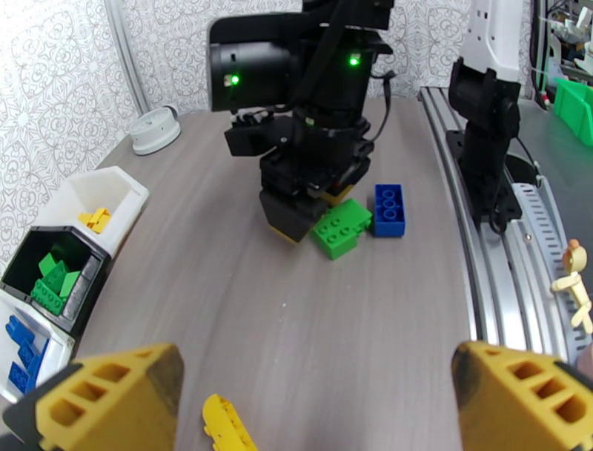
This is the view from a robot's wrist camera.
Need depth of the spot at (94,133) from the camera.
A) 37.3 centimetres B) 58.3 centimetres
B
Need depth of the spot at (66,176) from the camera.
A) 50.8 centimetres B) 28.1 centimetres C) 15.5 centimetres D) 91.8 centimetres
A
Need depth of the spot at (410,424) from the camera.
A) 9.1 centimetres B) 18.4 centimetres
B
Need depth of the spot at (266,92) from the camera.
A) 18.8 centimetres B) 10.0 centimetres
A
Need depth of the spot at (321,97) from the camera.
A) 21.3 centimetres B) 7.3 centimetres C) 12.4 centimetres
A
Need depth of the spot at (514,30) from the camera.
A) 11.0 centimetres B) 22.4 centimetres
B
